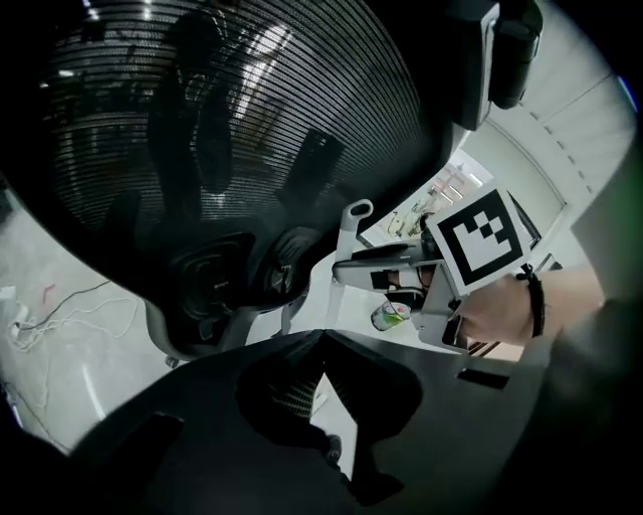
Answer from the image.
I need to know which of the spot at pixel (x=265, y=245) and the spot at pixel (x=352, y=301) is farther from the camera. the spot at pixel (x=352, y=301)
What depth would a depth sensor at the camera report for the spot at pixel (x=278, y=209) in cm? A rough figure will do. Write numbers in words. nineteen centimetres
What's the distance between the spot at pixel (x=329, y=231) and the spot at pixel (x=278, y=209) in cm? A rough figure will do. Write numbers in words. seventeen centimetres
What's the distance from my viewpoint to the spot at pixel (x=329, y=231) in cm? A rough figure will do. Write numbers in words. thirty-five centimetres
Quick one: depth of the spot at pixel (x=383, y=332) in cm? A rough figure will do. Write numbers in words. one hundred twenty centimetres
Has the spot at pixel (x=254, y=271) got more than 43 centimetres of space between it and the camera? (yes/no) no
